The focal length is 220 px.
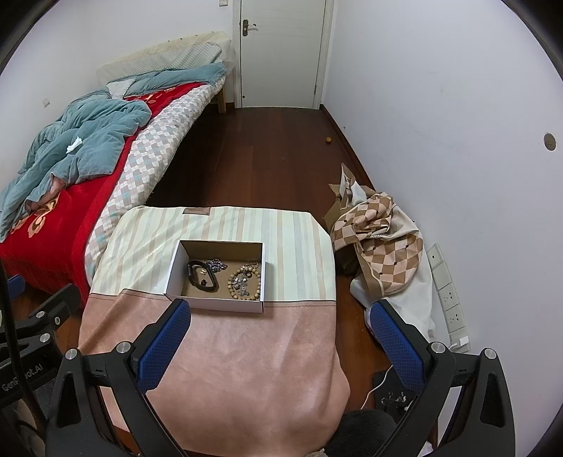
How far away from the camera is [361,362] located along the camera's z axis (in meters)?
0.725

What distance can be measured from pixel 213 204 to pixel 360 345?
3.436 ft

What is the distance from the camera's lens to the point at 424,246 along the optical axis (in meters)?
0.788

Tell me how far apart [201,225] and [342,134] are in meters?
1.597

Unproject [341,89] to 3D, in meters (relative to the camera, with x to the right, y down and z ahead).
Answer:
(0.538, -1.299, 1.514)

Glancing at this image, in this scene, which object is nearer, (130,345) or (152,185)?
(130,345)

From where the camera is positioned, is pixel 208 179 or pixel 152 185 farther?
pixel 208 179

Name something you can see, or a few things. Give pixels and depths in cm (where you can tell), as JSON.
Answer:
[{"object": "black watch band", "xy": [201, 276]}, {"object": "silvery chain", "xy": [215, 264]}, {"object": "open cardboard box", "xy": [174, 268], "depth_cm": 39.0}, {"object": "cloth-covered table", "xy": [246, 359], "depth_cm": 35.4}, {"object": "wooden bead bracelet", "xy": [245, 283]}, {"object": "white door", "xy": [282, 53], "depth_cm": 157.7}]

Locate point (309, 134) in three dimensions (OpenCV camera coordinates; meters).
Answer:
(0.260, -0.914, 1.740)

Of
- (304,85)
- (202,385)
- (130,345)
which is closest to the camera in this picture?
(130,345)

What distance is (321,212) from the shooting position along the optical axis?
47.56 inches

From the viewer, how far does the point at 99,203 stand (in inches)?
19.56

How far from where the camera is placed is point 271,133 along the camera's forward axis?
1.707 m

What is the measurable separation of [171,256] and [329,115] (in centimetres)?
210.1

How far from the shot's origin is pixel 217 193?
4.092 feet

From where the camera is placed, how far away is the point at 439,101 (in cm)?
54.7

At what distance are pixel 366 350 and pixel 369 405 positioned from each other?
247 millimetres

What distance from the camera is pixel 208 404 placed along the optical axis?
294 millimetres
